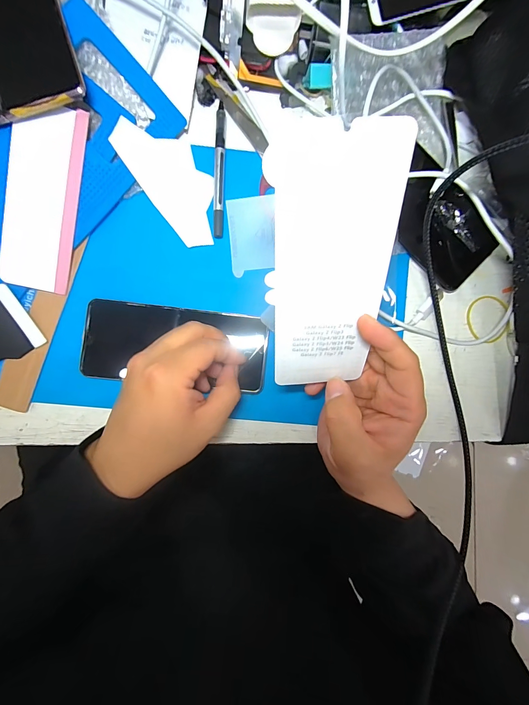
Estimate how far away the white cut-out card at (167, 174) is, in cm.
28.1
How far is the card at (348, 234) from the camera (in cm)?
18.0
